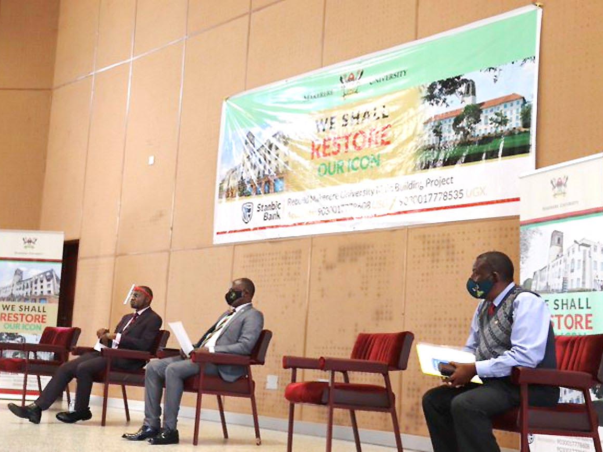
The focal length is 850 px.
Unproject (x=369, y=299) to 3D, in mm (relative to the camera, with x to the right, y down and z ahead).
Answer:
(533, 576, 6586)

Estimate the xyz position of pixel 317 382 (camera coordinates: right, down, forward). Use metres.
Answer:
(0.09, 0.86, 4.61)

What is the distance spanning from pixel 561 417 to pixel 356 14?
4475 mm

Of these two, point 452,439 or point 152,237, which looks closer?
point 452,439

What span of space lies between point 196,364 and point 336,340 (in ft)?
4.79

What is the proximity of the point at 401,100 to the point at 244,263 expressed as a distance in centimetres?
230

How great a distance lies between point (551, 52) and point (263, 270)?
3.28 m

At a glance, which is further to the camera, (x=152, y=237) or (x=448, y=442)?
(x=152, y=237)

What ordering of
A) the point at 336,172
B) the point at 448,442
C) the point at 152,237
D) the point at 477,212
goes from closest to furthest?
the point at 448,442
the point at 477,212
the point at 336,172
the point at 152,237

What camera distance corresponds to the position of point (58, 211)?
11239mm

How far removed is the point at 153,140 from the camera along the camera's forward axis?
950 centimetres

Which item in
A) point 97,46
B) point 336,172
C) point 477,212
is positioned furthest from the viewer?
point 97,46

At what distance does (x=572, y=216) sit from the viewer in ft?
15.3

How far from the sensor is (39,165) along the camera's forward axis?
38.7 feet

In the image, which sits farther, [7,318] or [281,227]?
[7,318]

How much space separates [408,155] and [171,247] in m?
3.42

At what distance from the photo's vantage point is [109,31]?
35.6ft

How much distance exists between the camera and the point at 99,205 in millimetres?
10326

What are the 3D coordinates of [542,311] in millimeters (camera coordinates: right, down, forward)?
(1012, 359, 3556)

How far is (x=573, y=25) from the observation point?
542 cm

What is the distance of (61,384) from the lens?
6709 millimetres

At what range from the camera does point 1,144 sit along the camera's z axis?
39.2 ft

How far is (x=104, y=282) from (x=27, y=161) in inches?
111
